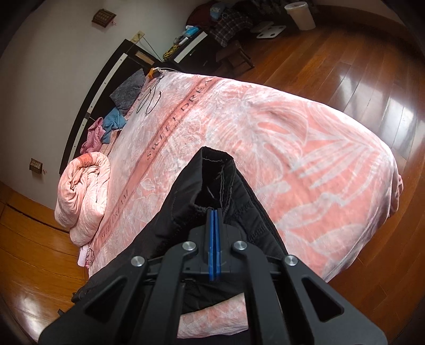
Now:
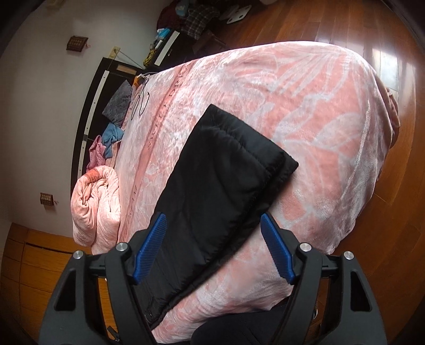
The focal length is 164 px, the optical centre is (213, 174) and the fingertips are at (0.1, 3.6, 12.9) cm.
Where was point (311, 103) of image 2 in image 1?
[325, 204]
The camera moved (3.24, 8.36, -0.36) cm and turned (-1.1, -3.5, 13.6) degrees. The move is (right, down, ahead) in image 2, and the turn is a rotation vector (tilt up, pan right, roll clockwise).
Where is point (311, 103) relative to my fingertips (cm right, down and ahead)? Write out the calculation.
In image 1: (325, 204)
Lens distortion: too large to triangulate
Depth by eye ≈ 15.7 cm
Right of the camera ≈ 11.7 cm
Down from the camera ≈ -8.5 cm
Offset = (right, down, depth) − fingertips = (11.7, -8.5, 15.7) − (0.1, 3.6, 12.9) = (11.6, -12.1, 2.8) cm
Between the fingers? no
